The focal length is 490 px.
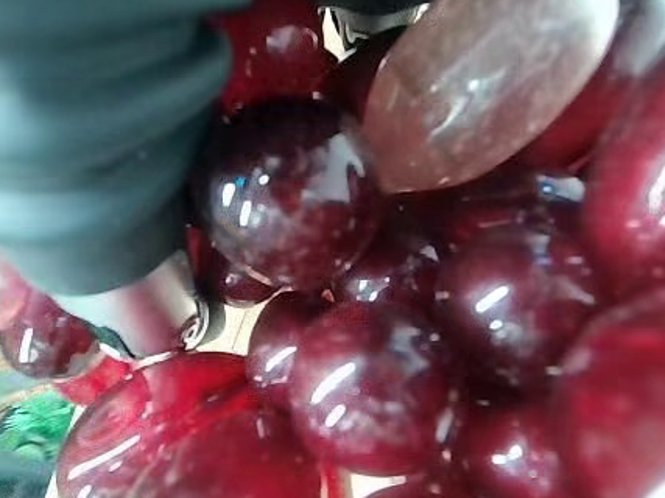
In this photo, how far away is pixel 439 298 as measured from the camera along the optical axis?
73mm

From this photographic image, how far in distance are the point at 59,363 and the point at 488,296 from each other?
0.252 feet

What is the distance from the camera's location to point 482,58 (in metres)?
0.07

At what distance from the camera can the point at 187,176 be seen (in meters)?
0.07

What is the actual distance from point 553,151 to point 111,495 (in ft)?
0.29

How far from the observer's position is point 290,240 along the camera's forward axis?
65 millimetres

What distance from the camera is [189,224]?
8.0 cm

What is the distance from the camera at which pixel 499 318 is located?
67 mm

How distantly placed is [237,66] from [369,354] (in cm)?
4.7

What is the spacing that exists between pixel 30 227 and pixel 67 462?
0.05m

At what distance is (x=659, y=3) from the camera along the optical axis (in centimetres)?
7.5

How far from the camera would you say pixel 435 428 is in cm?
6.5

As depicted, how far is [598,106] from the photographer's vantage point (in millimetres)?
75

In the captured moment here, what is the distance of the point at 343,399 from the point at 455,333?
0.02 m

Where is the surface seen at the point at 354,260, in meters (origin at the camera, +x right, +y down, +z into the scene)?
(0.003, 0.002, 0.071)

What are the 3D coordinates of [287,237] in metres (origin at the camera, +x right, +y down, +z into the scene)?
(-0.006, -0.002, 0.065)

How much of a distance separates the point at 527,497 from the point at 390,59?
6.1 cm

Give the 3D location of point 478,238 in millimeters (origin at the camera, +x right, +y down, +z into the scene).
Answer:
(21, -1, 72)
